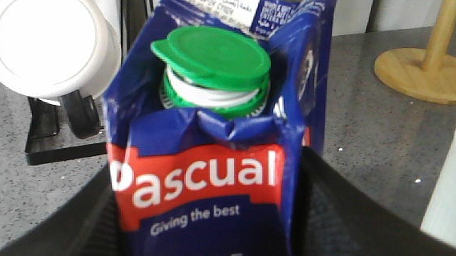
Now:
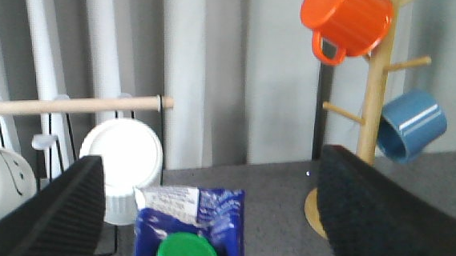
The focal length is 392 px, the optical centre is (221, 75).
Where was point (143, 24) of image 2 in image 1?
out of view
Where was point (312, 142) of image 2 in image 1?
[368, 16]
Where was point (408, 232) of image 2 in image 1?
on the gripper
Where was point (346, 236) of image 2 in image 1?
on the gripper
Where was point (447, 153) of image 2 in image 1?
out of view
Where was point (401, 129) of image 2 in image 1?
out of view
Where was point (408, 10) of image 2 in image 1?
out of view
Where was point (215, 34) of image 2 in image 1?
out of view
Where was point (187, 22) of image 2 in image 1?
out of view
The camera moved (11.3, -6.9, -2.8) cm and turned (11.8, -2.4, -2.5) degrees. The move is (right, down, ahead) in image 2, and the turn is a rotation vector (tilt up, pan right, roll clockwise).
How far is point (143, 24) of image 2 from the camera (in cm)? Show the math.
In image 1: out of view, so can't triangulate
Depth by eye ≈ 56.8 cm
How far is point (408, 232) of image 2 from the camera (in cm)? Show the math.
In image 1: it moves with the camera, so can't triangulate
Depth by eye ≈ 7.0 cm
